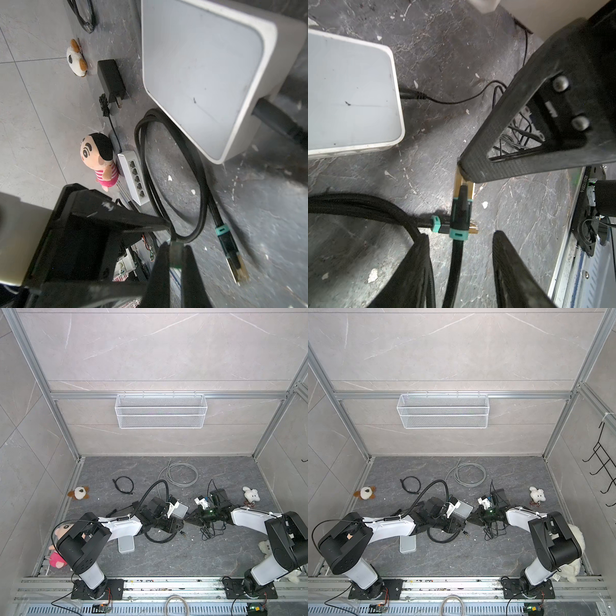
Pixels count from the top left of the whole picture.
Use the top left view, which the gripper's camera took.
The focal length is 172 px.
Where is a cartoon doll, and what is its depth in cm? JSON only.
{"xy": [97, 152], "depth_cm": 50.1}
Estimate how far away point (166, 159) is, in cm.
22.1
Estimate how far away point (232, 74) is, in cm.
7.3
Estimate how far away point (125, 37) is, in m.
0.207
